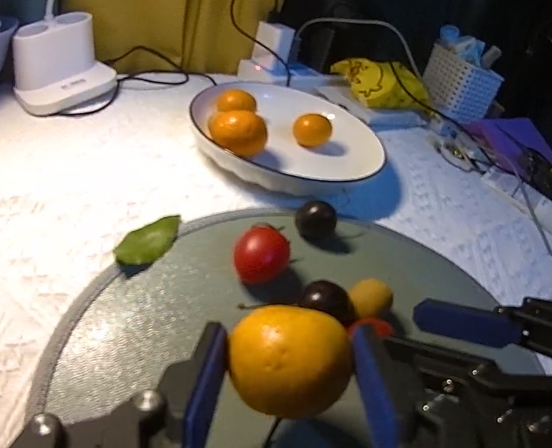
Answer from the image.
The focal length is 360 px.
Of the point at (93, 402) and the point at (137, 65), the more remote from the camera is the point at (137, 65).
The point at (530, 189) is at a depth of 0.377m.
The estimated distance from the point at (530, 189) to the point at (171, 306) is 0.437m.
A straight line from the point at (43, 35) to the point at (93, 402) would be 0.329m long.
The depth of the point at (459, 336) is 0.167m.
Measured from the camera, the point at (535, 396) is 0.091m away.
